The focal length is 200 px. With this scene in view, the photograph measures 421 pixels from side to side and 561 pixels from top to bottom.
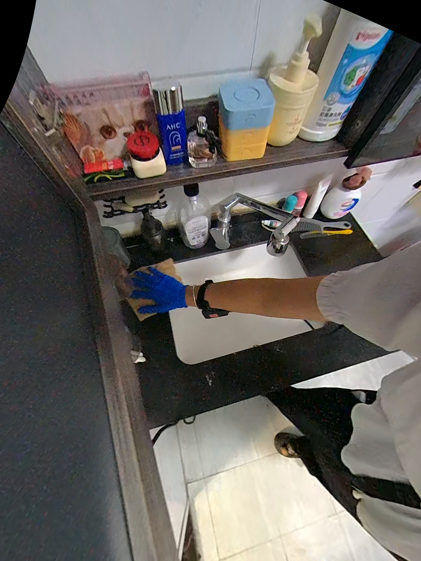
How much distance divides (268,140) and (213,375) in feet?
1.75

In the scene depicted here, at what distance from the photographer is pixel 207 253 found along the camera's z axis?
0.67m

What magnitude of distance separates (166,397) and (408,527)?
0.46 metres

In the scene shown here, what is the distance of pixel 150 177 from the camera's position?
35.4 cm

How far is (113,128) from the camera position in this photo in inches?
12.57

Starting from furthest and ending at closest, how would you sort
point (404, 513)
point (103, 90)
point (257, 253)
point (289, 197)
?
point (257, 253) > point (289, 197) > point (404, 513) > point (103, 90)

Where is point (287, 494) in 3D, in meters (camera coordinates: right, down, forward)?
(0.389, 1.082, 1.025)

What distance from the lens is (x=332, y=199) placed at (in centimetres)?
64.7

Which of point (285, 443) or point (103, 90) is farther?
point (285, 443)

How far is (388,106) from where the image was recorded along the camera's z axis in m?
0.36

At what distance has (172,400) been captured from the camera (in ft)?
1.55

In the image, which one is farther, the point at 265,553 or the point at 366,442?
the point at 265,553

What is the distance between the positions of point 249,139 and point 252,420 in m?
1.33

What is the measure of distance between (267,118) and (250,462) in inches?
56.42

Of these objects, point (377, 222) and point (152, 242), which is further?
point (377, 222)

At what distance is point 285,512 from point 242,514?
0.704 feet

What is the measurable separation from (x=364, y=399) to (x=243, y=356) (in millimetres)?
296

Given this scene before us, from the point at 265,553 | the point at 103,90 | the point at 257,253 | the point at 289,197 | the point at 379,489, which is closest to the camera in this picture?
the point at 103,90

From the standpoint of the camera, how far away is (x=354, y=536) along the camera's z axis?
0.94 m

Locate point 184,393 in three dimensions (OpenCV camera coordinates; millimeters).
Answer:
(-64, 270, 486)

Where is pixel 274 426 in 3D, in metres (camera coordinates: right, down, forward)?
(0.355, 0.814, 1.131)

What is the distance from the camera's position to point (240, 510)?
99.8 centimetres

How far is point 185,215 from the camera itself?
574mm
